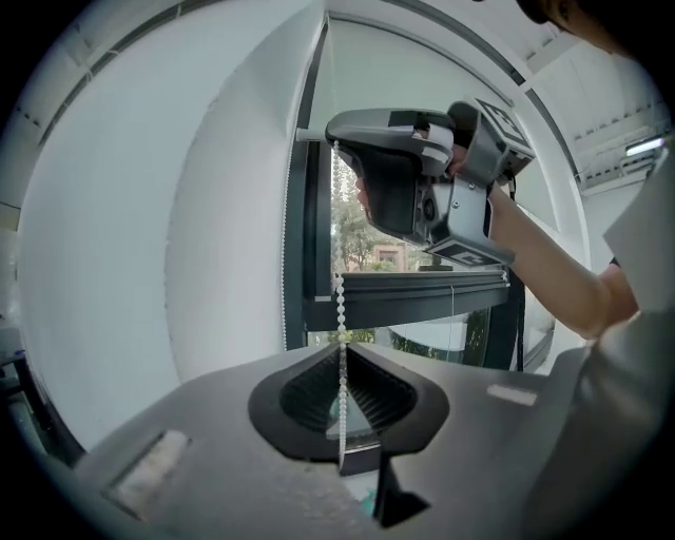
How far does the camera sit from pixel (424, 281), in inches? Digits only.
14.1
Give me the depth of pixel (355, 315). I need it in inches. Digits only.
12.9
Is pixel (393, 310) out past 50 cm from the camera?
no
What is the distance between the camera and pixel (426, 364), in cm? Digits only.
6.7
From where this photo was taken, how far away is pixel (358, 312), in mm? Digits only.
329
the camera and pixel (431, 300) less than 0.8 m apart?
yes
